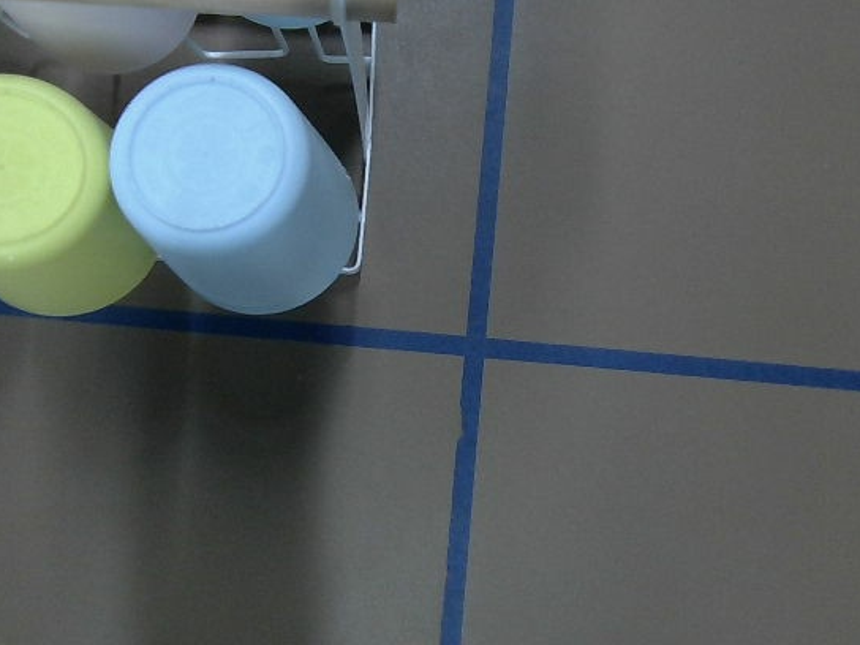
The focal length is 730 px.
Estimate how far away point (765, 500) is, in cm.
35.6
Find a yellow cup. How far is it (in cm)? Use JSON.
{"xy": [10, 187], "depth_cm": 20.8}
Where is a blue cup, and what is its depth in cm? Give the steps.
Pixel: (231, 187)
Opposite edges: (159, 254), (311, 123)
Apparent size = sqrt((311 - 159)^2 + (254 - 123)^2) = 201 px
Real size ≈ 5.9 cm
Distance = focal length * real size / apparent size = 730 * 5.9 / 201 = 21.4 cm
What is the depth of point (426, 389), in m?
0.36
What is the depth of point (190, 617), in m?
0.35
